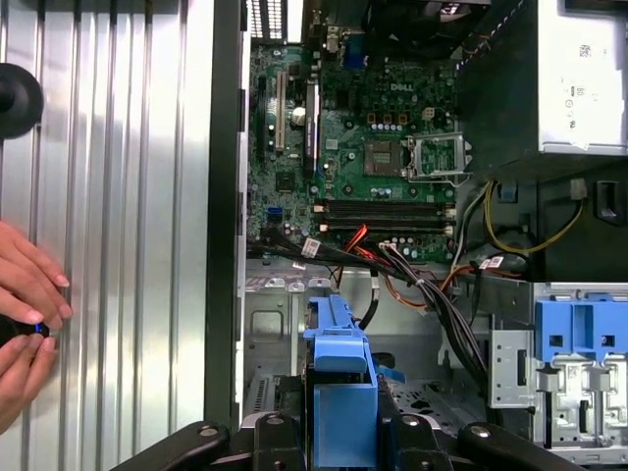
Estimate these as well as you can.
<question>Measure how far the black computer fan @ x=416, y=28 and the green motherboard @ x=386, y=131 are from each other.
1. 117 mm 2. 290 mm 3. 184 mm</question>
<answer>1</answer>
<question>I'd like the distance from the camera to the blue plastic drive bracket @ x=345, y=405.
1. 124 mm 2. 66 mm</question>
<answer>1</answer>
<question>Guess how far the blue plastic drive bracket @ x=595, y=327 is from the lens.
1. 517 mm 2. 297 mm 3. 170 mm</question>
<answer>2</answer>
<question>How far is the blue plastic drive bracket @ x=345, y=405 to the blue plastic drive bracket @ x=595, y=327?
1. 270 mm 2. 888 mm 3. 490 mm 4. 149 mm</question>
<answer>1</answer>
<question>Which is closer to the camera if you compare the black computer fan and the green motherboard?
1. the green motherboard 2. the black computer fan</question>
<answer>2</answer>
